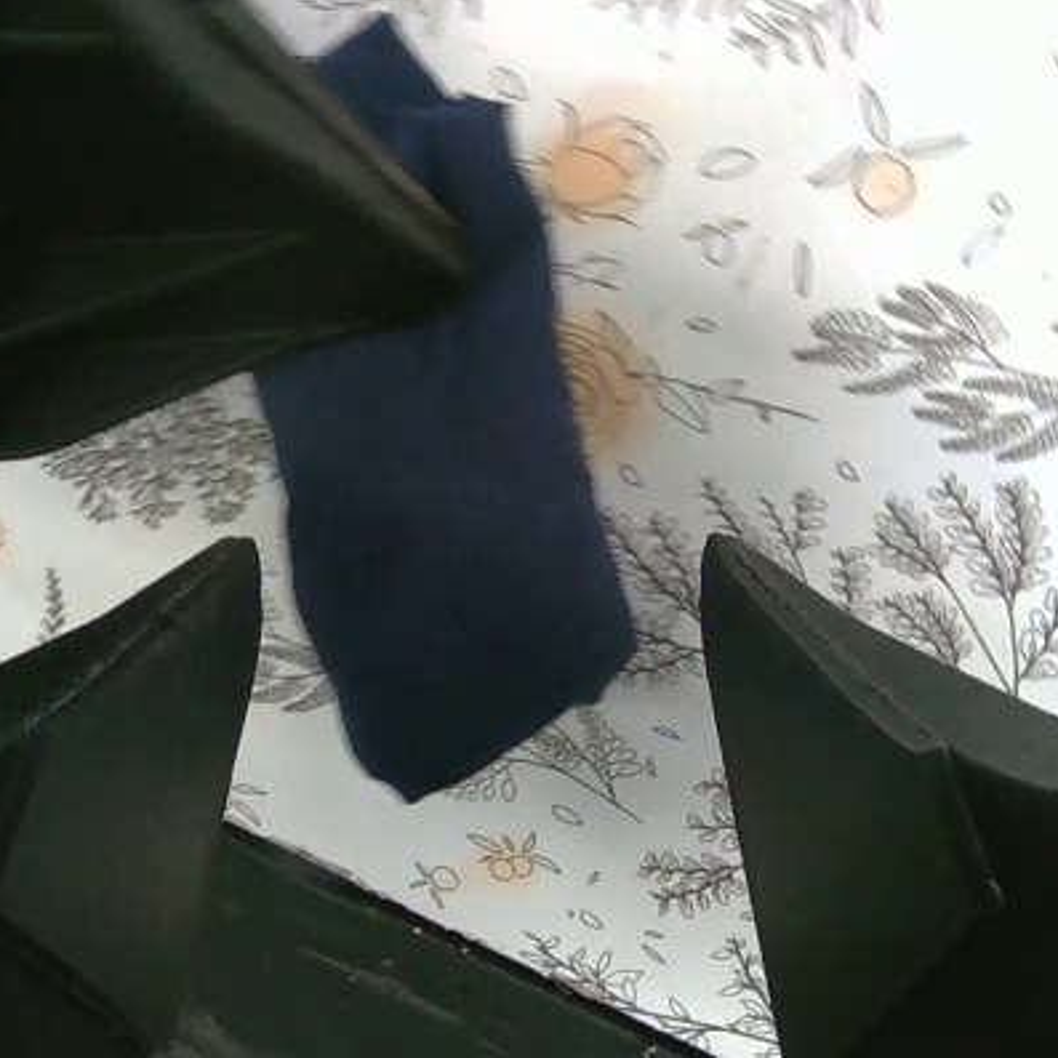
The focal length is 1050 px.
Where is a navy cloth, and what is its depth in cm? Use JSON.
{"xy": [454, 579], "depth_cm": 16.5}
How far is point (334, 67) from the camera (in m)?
0.181
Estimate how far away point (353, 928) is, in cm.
22.2
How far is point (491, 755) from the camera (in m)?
0.161
